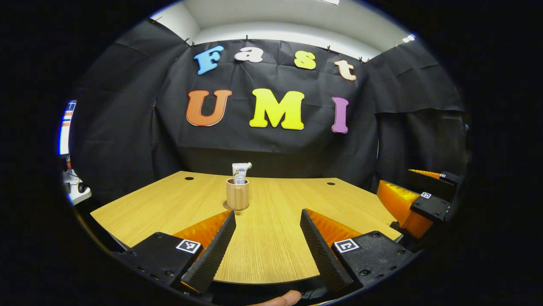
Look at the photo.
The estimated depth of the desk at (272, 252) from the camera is 0.219m.
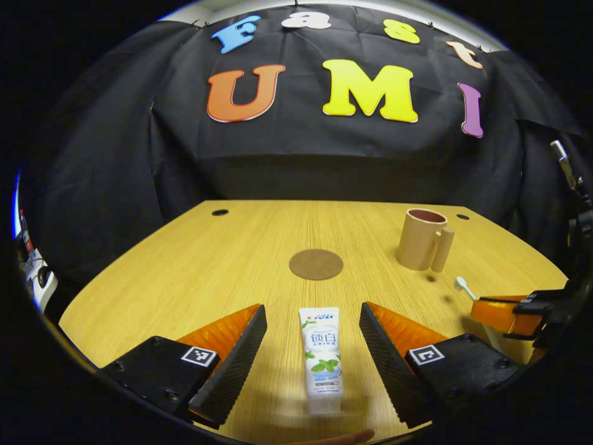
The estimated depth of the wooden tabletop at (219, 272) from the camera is 0.295m.
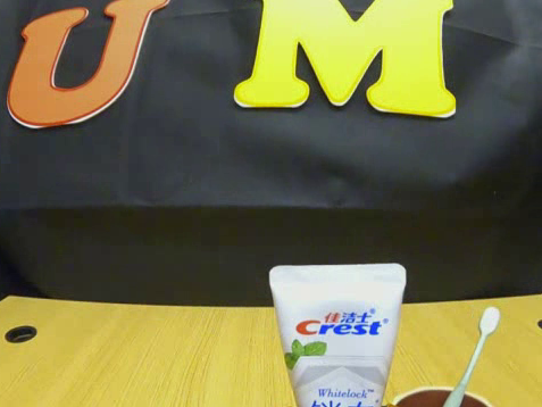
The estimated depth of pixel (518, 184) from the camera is 0.508m.
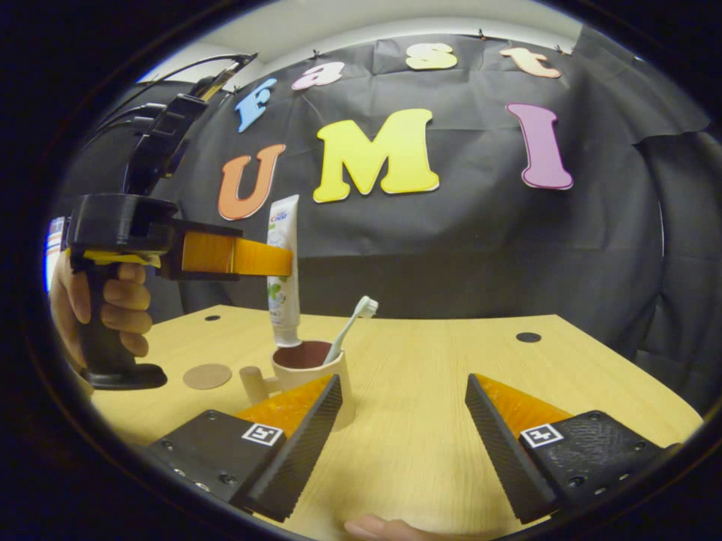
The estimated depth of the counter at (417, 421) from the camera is 0.216m.
